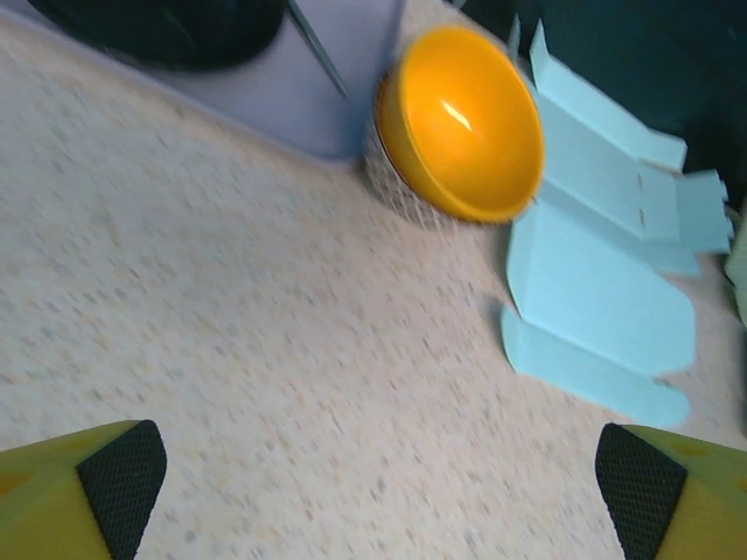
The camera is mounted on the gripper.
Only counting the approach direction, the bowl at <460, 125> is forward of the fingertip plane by 24.0 cm.
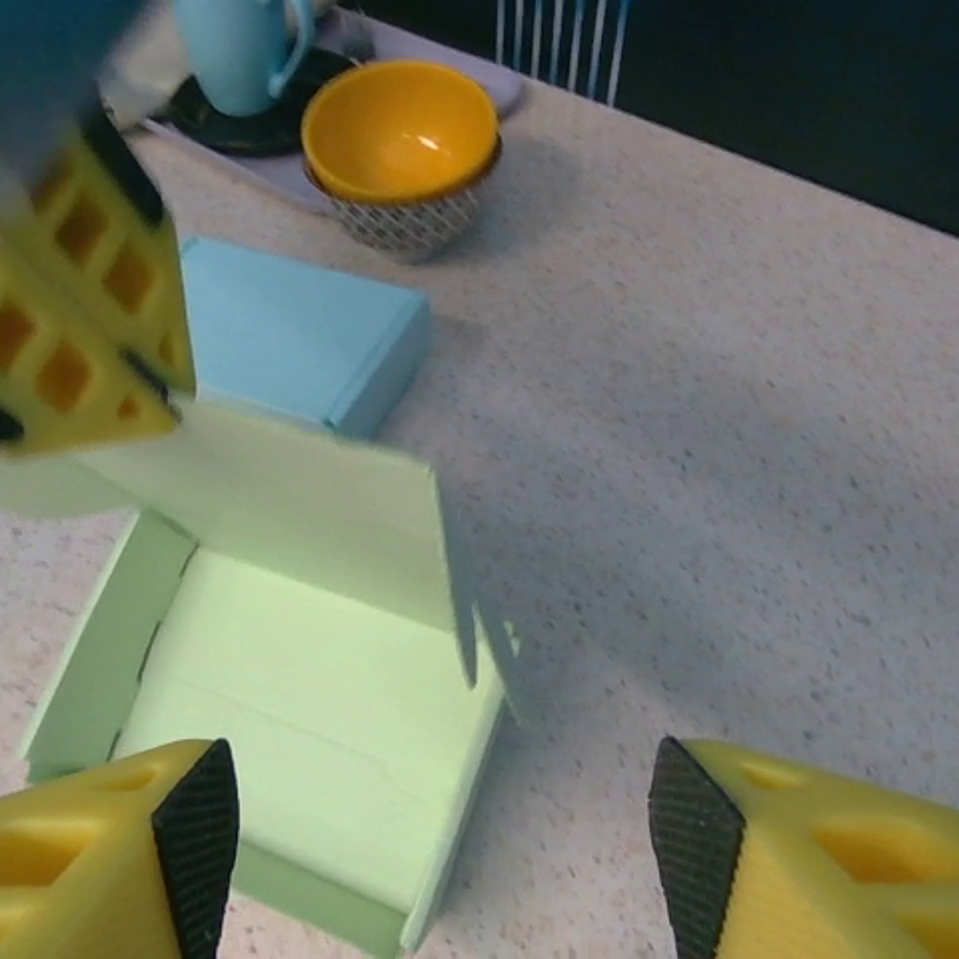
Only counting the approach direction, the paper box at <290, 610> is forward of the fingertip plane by 21.3 cm.
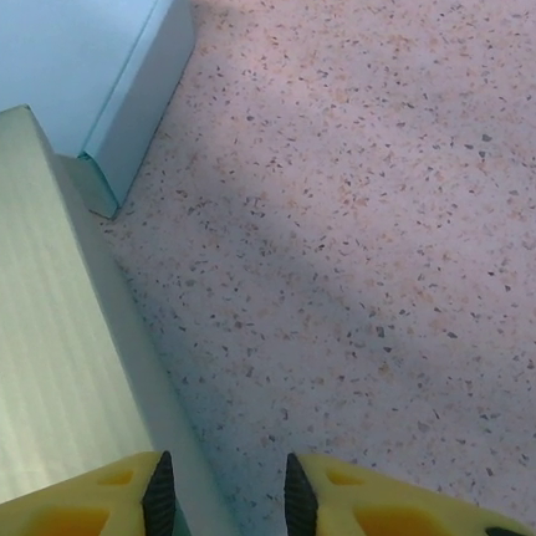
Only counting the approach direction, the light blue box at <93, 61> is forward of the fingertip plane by 16.4 cm.
